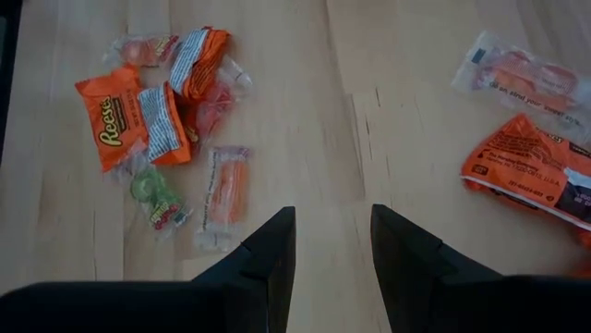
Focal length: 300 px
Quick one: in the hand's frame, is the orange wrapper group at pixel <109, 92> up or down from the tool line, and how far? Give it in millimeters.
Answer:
Up 28 mm.
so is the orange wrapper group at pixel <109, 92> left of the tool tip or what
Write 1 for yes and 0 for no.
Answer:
1
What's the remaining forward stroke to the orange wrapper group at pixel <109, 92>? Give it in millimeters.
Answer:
159 mm.
